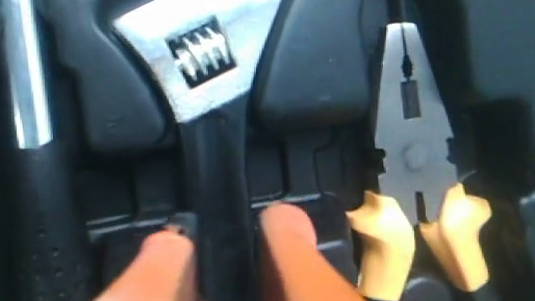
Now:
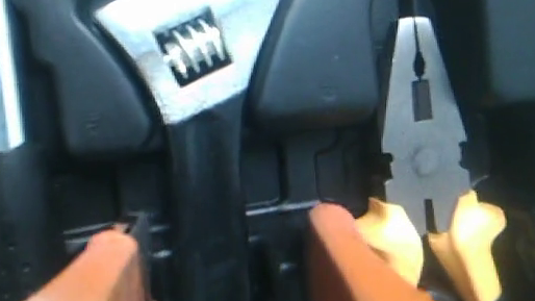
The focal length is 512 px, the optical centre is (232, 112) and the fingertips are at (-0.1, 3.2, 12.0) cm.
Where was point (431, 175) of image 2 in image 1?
[421, 169]
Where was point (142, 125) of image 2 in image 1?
[156, 124]
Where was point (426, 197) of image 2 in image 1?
[416, 190]
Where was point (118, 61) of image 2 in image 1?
[134, 66]
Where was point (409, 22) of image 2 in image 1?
[397, 27]
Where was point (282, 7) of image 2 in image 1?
[280, 16]
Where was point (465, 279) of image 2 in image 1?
[454, 265]
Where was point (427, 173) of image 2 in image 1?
[417, 167]
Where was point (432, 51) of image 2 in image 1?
[419, 54]
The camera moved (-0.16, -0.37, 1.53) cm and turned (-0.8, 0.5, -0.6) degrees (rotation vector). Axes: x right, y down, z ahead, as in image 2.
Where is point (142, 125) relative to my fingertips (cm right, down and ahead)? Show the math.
Match in image 1: (156, 124)
Lens distortion: small
With the camera's turn undone = (156, 124) rotated by (0.8, -0.5, 0.6) degrees = (151, 116)
Shift in x = 151 - 142 = 9 px, too small to triangulate
Depth ≈ 11.5 cm
Right of the camera = (x - centre x) * depth / focal length = (142 - 232) * 11.5 / 512 = -2.0 cm
Down from the camera = (y - centre y) * depth / focal length = (125 - 112) * 11.5 / 512 = 0.3 cm
From the fingertips = (right, down, depth) - fingertips = (-2.0, 0.3, 11.5) - (-0.1, 3.2, 12.0) = (-1.9, -2.9, -0.5) cm
Would closing now pinch that exact spot? no
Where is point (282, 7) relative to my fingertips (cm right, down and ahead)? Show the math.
Match in image 1: (280, 16)
Lens distortion: small
With the camera's turn undone = (280, 16) rotated by (0.8, -0.5, 0.6) degrees = (277, 9)
Shift in x = 277 - 282 = -5 px, too small to triangulate
Depth ≈ 11.7 cm
Right of the camera = (x - centre x) * depth / focal length = (282 - 232) * 11.7 / 512 = 1.1 cm
Down from the camera = (y - centre y) * depth / focal length = (7 - 112) * 11.7 / 512 = -2.4 cm
From the fingertips = (right, down, depth) - fingertips = (1.1, -2.4, 11.7) - (-0.1, 3.2, 12.0) = (1.2, -5.6, -0.3) cm
Would closing now pinch that exact spot? no
